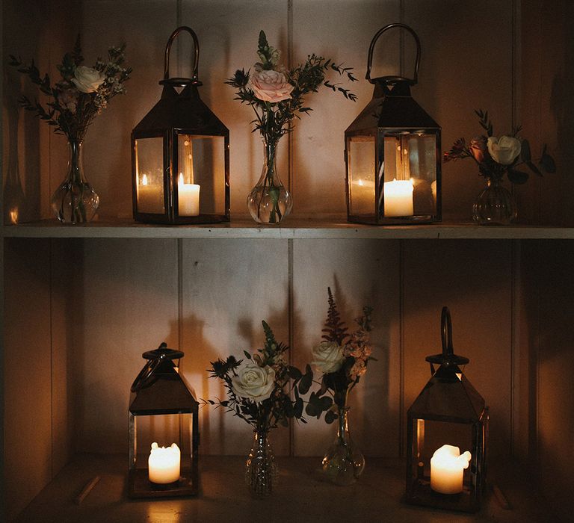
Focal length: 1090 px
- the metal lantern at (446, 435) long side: 32 cm
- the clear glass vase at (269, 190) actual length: 13 cm
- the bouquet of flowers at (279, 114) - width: 19 cm
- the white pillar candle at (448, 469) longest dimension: 8 cm
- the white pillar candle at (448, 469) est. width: 5 cm
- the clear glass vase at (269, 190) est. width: 6 cm
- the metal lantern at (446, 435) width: 13 cm
